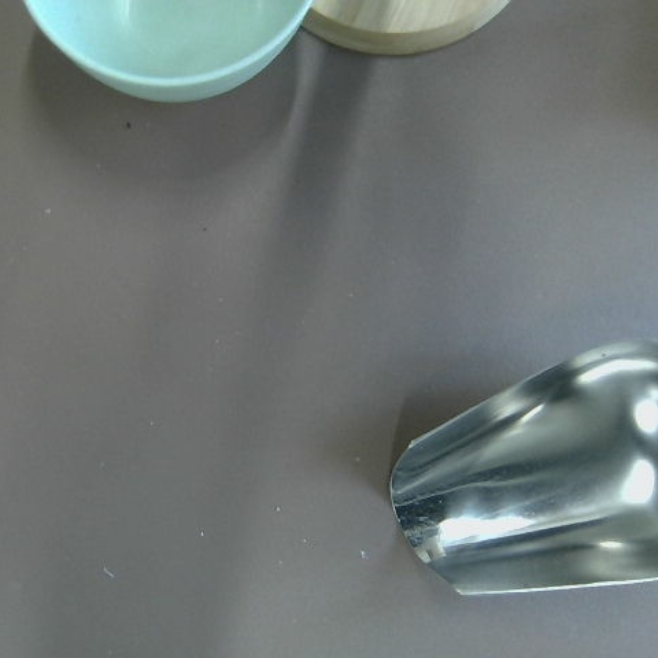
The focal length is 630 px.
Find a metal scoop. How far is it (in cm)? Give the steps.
Pixel: (540, 480)
Opposite edges: (530, 377), (545, 590)
Span in pixels = √((545 - 530)² + (590 - 377)²) = 214 px
Physical span ≈ 9.8 cm
Distance from the camera = focal length × physical span / span in pixels = 630 × 9.8 / 214 = 28.9 cm
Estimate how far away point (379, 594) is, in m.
0.296
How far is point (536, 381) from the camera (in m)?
0.289
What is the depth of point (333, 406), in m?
0.304
